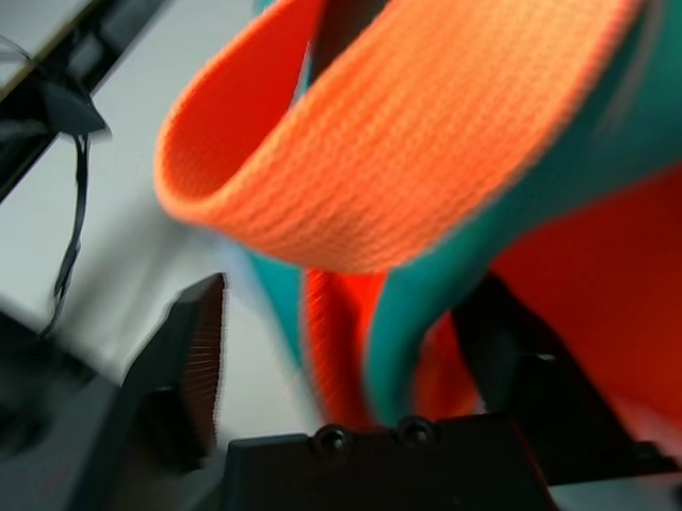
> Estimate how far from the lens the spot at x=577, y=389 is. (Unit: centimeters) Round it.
7 cm
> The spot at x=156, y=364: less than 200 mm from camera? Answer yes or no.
yes
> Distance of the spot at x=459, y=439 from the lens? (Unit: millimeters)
66 mm
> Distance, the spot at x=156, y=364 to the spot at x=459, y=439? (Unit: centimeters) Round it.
6 cm
